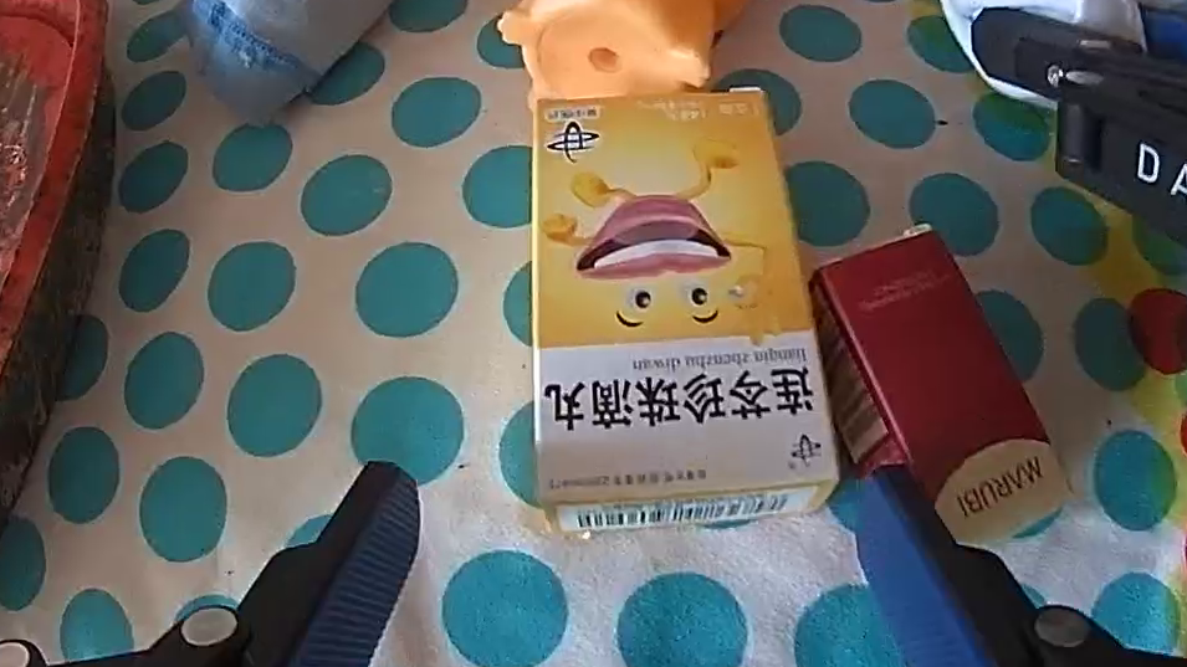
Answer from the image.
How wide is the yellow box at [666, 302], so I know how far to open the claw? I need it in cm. 4.9
